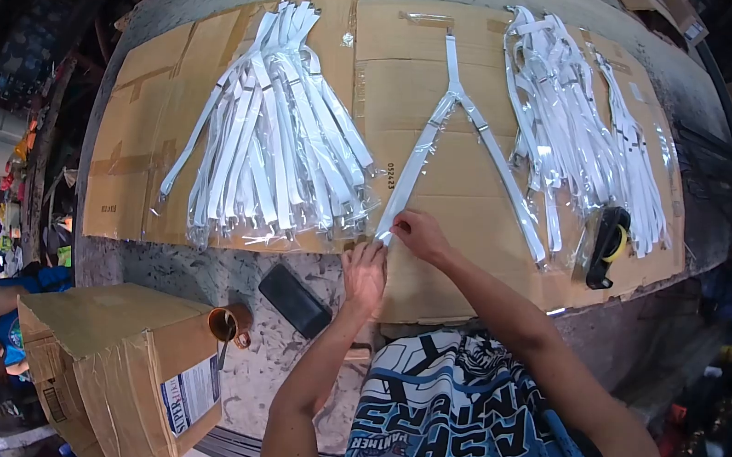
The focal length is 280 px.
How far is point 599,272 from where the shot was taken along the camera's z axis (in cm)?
45.6

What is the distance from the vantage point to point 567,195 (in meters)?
0.532

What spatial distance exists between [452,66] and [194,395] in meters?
0.953

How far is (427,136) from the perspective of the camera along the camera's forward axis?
57.1 cm

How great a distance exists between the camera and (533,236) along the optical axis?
540 mm

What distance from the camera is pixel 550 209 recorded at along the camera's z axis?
54.3 centimetres

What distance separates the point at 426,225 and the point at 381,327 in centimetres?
23.4

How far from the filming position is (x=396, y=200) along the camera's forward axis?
1.858 feet

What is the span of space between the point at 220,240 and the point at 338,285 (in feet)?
0.938

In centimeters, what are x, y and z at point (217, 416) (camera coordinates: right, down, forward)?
(-37.8, 48.9, 53.4)

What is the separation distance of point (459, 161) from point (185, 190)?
63.8 centimetres

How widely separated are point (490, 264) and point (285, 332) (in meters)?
0.459

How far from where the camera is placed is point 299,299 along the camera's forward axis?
0.578m

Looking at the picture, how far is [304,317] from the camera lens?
57.0cm

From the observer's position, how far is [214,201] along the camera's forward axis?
1.781 feet

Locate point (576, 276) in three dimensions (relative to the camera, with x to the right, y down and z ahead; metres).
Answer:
(0.479, 0.115, 0.509)

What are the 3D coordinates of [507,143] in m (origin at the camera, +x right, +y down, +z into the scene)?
(0.320, -0.190, 0.563)

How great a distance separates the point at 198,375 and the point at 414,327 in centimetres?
47.6
